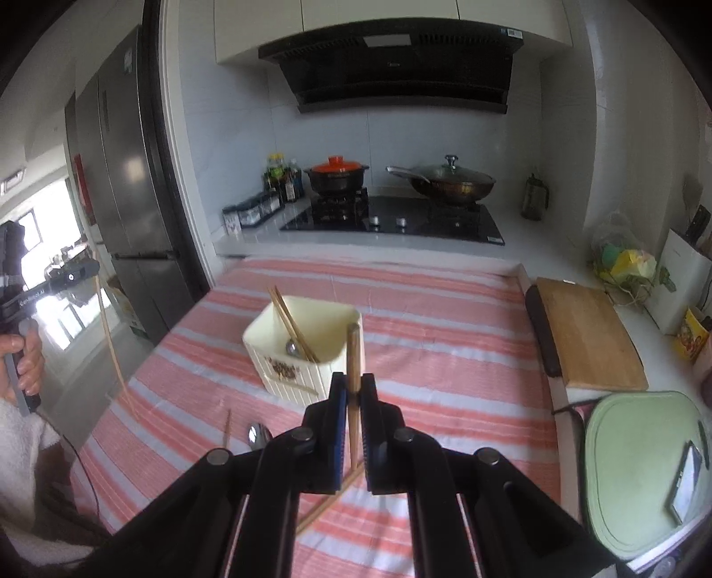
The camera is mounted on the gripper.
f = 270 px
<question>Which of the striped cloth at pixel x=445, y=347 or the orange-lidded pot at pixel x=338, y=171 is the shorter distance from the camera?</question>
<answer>The striped cloth is nearer.</answer>
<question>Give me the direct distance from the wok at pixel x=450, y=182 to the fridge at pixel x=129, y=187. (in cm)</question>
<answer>It's about 125.2 centimetres.</answer>
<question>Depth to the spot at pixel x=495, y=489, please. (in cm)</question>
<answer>4.9 centimetres, roughly.</answer>
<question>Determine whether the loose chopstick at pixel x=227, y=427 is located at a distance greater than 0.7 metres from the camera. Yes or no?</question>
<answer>no</answer>
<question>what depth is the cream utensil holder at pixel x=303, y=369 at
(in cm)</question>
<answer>Depth: 35.4 centimetres.</answer>
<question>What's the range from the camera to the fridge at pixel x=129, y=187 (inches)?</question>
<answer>Its depth is about 31.2 inches.</answer>
